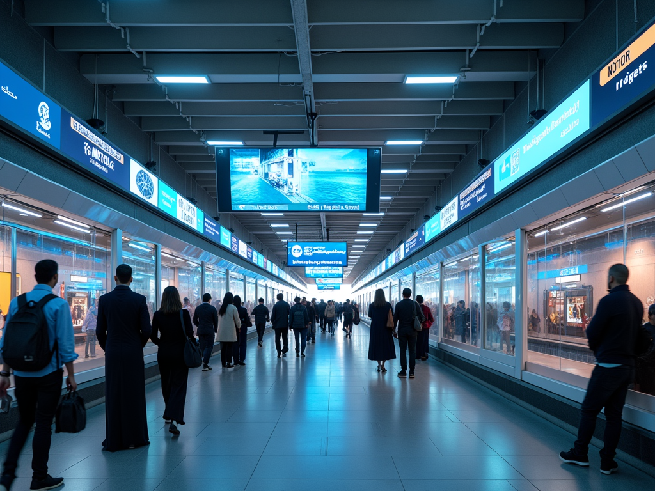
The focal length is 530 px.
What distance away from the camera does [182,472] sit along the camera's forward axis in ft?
13.5

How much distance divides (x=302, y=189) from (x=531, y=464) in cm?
504

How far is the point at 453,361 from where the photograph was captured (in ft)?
36.3

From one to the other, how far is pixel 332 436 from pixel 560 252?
3606 millimetres

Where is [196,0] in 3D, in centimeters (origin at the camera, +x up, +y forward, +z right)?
(260, 560, -139)

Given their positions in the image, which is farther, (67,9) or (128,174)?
(128,174)

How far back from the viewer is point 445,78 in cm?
715

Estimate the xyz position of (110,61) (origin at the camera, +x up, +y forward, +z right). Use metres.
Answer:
(2.44, 6.95, -2.87)

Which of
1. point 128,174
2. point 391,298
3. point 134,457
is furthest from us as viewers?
point 391,298

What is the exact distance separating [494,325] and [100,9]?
7.28 m

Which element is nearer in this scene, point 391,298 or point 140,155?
point 140,155

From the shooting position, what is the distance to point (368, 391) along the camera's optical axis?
7.85 m

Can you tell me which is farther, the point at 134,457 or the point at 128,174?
the point at 128,174

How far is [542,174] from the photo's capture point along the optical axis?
6758 mm

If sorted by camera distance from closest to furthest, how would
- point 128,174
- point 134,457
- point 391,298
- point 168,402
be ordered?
point 134,457 → point 168,402 → point 128,174 → point 391,298

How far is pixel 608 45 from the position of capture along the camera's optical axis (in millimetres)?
5121

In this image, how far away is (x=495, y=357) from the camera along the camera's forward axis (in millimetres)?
8477

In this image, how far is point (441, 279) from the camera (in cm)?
1355

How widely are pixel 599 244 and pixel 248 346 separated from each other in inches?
500

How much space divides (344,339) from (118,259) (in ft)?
43.9

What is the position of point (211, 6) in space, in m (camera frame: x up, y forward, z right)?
(2.56, 5.64, -1.24)

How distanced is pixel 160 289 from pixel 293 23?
6.37m

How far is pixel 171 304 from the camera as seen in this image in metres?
5.29
